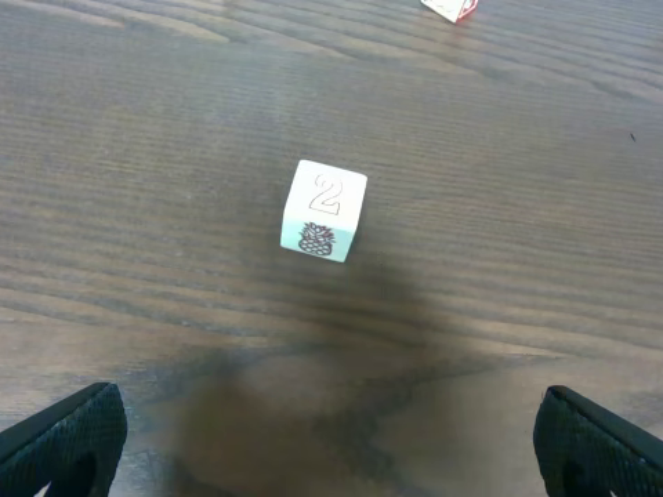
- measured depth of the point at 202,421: 166 millimeters.
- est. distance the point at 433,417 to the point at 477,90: 200 millimeters.
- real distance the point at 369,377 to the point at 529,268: 100 millimeters.
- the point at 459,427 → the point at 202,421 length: 100 millimeters.
